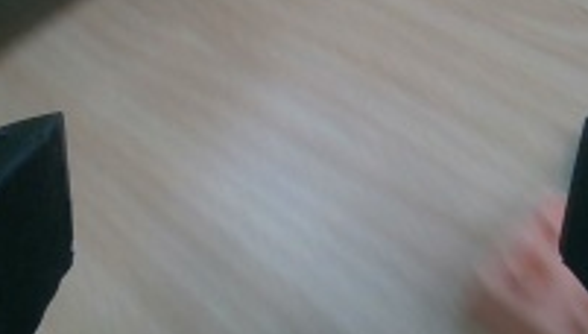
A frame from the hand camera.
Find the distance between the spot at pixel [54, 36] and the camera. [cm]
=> about 21.3 centimeters
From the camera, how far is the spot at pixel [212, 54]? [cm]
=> about 20.9 centimeters
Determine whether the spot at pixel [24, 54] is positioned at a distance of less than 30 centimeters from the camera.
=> yep
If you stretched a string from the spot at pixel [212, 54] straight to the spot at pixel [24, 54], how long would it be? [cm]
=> about 6.4 centimeters
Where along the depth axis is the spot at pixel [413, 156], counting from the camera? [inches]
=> about 7.4 inches
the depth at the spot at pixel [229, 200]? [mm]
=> about 179 millimeters
